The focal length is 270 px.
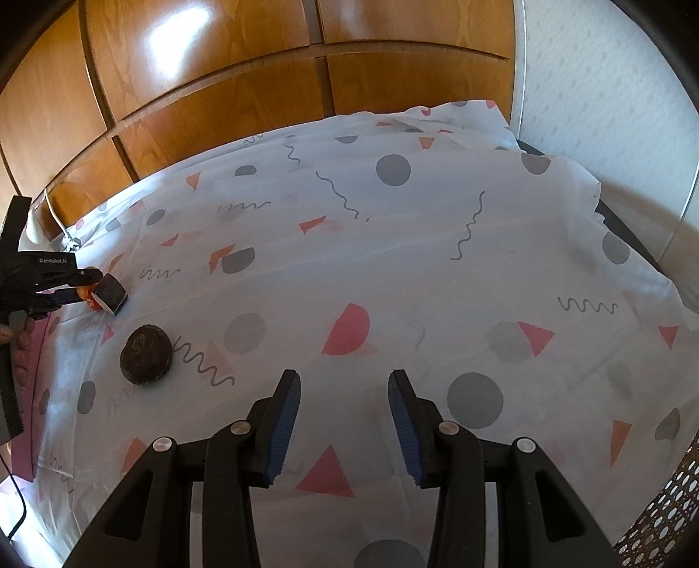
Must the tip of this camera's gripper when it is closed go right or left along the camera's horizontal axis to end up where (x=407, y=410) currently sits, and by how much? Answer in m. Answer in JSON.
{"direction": "right", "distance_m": 0.021}

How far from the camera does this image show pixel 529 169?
0.174m

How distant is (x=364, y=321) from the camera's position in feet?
0.519

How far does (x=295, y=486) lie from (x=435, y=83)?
0.567 metres

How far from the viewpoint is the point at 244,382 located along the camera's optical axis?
142mm

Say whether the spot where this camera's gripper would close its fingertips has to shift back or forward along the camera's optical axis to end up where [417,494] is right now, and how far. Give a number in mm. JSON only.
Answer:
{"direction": "back", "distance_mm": 34}

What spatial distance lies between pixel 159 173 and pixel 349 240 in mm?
415

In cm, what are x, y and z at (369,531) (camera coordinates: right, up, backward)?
(1.2, -10.0, -8.7)

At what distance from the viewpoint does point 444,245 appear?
189 millimetres

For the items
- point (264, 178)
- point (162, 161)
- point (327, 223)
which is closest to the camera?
point (327, 223)

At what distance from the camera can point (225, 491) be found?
0.049m

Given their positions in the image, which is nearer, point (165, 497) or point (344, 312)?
point (165, 497)

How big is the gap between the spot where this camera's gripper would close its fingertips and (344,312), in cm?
4.7

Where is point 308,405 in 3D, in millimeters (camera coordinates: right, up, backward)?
(-18, -51, -130)

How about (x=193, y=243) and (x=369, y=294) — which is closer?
(x=369, y=294)

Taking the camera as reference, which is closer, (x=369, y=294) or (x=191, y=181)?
(x=369, y=294)

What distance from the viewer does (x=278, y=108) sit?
0.348 metres

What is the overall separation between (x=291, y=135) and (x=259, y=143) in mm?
53

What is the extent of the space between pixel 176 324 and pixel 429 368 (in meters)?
0.178

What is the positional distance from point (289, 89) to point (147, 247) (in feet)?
1.065

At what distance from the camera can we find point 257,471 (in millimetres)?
62

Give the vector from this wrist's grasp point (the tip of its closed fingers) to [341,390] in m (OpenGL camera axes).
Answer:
(-0.002, -0.008, -0.004)

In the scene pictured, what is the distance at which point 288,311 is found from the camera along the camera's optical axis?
0.170m

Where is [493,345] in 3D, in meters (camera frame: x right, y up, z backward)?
(0.087, -0.023, -0.137)

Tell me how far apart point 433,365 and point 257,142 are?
421mm

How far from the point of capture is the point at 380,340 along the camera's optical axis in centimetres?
14.9

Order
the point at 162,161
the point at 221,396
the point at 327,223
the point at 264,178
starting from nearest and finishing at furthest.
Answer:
the point at 221,396 → the point at 327,223 → the point at 264,178 → the point at 162,161
